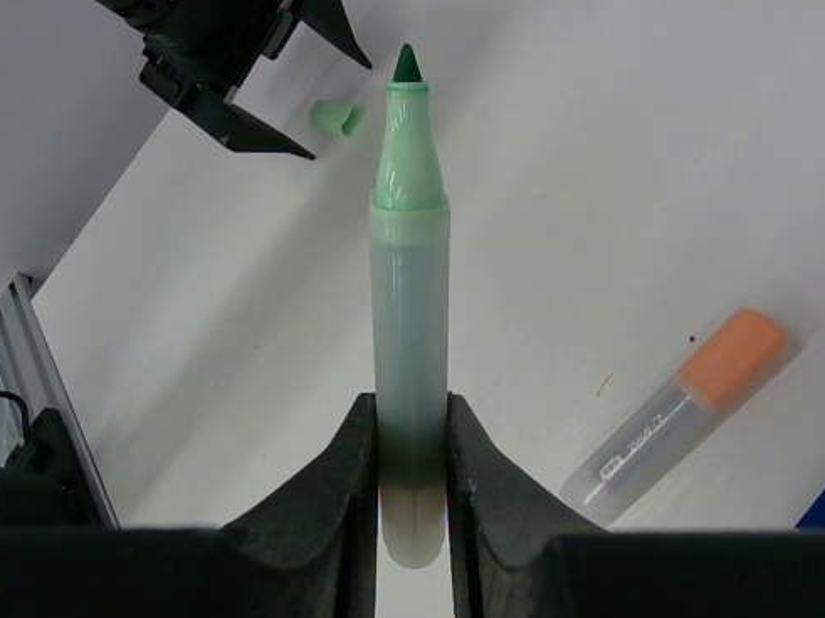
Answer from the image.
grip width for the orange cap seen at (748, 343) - 2.4 centimetres
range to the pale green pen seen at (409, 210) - 10.9 centimetres
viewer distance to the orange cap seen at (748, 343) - 27.3 centimetres
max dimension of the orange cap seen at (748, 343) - 4.4 centimetres
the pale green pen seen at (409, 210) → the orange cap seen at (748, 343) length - 21.7 centimetres
